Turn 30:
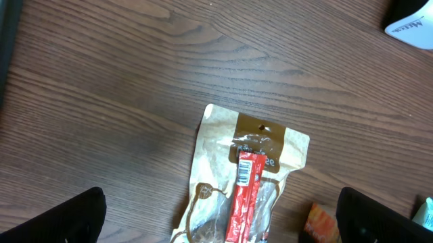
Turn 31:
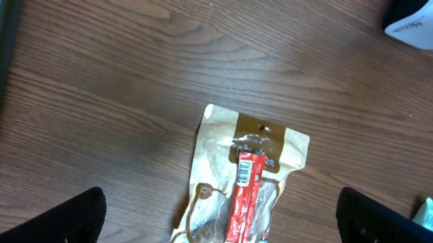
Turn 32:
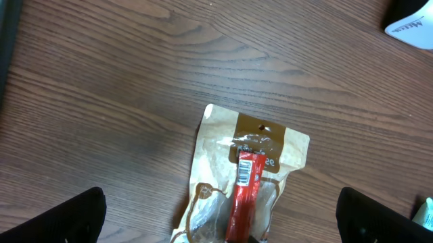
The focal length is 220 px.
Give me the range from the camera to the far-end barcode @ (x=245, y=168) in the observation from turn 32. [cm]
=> 26.4 cm
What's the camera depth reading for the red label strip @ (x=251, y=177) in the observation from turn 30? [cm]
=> 26.7 cm
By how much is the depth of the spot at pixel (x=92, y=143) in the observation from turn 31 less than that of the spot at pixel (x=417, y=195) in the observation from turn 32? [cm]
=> 9.9 cm
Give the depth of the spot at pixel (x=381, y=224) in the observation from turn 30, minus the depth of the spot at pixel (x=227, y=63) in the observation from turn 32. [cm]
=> -21.0 cm
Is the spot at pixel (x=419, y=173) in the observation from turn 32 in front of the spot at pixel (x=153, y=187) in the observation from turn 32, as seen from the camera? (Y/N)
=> N
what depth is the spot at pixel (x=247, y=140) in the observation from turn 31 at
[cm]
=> 27.7 cm
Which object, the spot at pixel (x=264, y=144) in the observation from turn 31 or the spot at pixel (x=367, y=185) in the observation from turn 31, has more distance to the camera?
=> The spot at pixel (x=367, y=185) in the observation from turn 31
